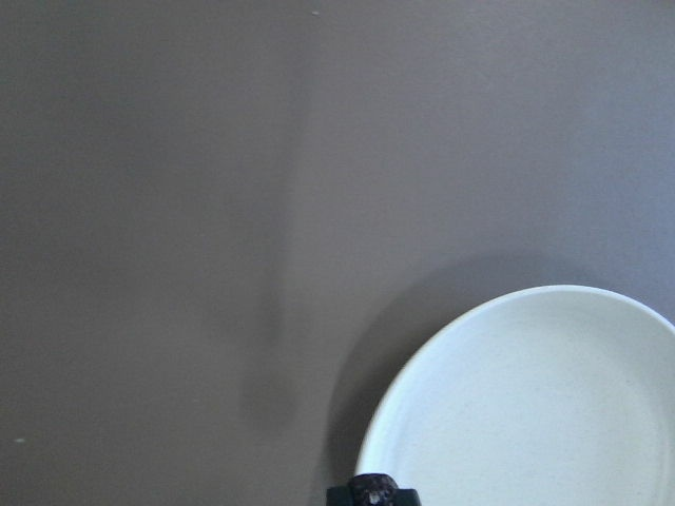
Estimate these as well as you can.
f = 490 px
For this image, determine the depth of the point at (x=422, y=207). Report lengths in centimeters. Format: JSON
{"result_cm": 25.4}
depth of the point at (x=369, y=481)
Report lengths in centimeters. Format: JSON
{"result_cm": 14.3}
Estimate how far from the lens the point at (x=309, y=372) is. Report lengths in centimeters. Format: JSON
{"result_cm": 24.3}
In this picture, how far from the camera is the point at (x=283, y=417) in centimeters? Format: JSON
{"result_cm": 24.1}
What distance separates the point at (x=408, y=182) from the camera in centimeters? Format: JSON
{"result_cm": 25.3}
